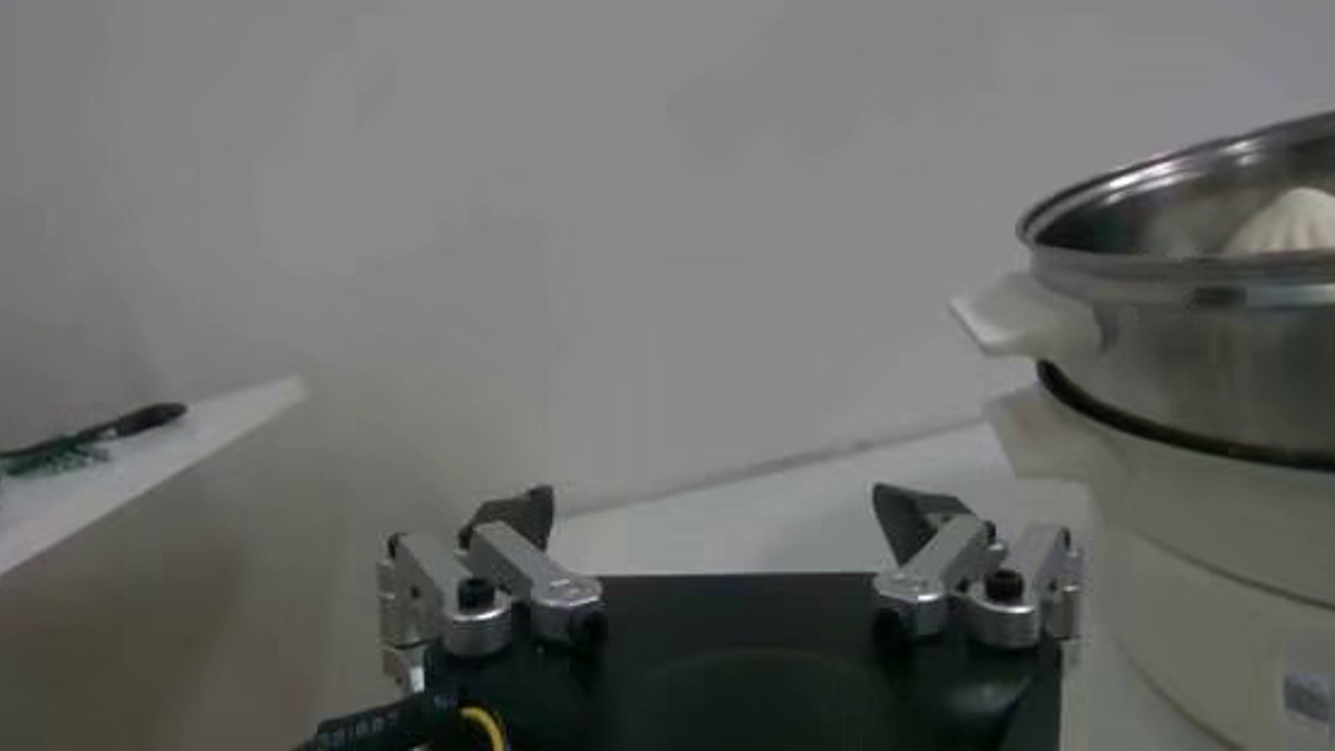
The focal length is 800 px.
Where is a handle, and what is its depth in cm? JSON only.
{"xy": [1018, 318], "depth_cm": 33.1}
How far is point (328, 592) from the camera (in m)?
0.804
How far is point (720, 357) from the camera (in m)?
0.714
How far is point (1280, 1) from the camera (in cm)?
60.8
